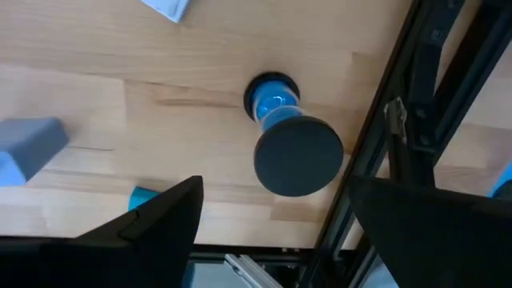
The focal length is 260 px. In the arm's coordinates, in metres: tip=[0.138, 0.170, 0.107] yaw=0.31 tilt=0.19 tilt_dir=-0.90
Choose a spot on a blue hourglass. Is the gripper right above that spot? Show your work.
Blue hourglass: pixel (286, 140)
Going straight down, the gripper lands at: (274, 161)
Gap right in the image ≈ 0.005 m
Gap up in the image ≈ 0.011 m
Image right, in the arm's axes = (cos(yaw), sin(yaw)) = (cos(0.31), sin(0.31)) = (0.952, 0.305)
Image up, in the arm's axes = (-sin(yaw), cos(yaw)) = (-0.305, 0.952)
Move = gap right × image right + gap up × image up = 0.005 × (0.952, 0.305) + 0.011 × (-0.305, 0.952) = (0.001, 0.012) m
Target = tip + move = (0.138, 0.170) + (0.001, 0.012) = (0.139, 0.182) m
Distance to move = √(0.001² + 0.012²) = 0.012 m
Lined up (within 0.02 m)? 0.012 < 0.02, so yes
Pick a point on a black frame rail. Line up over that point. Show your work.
Black frame rail: pixel (384, 104)
Going straight down, the gripper lands at: (274, 161)
Gap right in the image ≈ 0.102 m
Gap up in the image ≈ -0.009 m (measured parallel to the ground, though from here the point appears above the landing spot)
Image right, in the arm's axes = (cos(yaw), sin(yaw)) = (cos(0.31), sin(0.31)) = (0.952, 0.305)
Image up, in the arm's axes = (-sin(yaw), cos(yaw)) = (-0.305, 0.952)
Move = gap right × image right + gap up × image up = 0.102 × (0.952, 0.305) + (-0.009) × (-0.305, 0.952) = (0.100, 0.023) m
Target = tip + move = (0.138, 0.170) + (0.100, 0.023) = (0.238, 0.193) m
Distance to move = √(0.100² + 0.023²) = 0.103 m
Lined up to begin with (within 0.02 m)? 0.103 ≥ 0.02, so no
